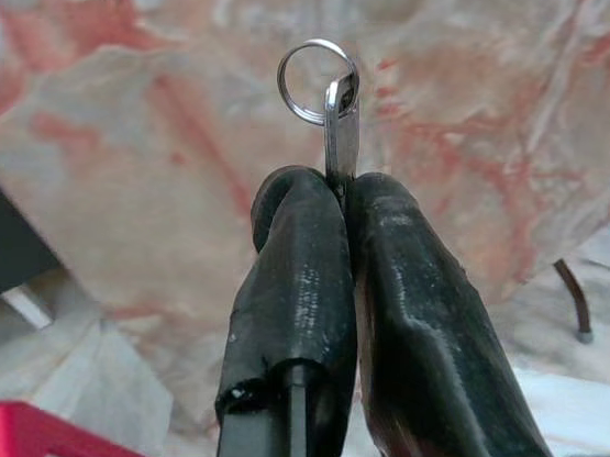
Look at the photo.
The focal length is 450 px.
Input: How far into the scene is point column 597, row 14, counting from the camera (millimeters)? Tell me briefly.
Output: In camera coordinates, point column 597, row 14 has a depth of 478 millimeters.
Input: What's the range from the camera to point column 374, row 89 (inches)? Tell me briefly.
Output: The estimated depth of point column 374, row 89 from the camera is 15.0 inches.
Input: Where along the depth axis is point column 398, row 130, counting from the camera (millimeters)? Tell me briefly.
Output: The range from the camera to point column 398, row 130 is 419 millimeters.
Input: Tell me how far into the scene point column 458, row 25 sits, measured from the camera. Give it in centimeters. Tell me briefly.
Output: Point column 458, row 25 lies at roughly 39.1 centimeters from the camera.
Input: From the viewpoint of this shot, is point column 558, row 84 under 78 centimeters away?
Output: yes
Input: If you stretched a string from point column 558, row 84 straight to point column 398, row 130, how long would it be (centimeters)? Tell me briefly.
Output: The estimated distance from point column 398, row 130 to point column 558, row 84 is 23.8 centimeters.
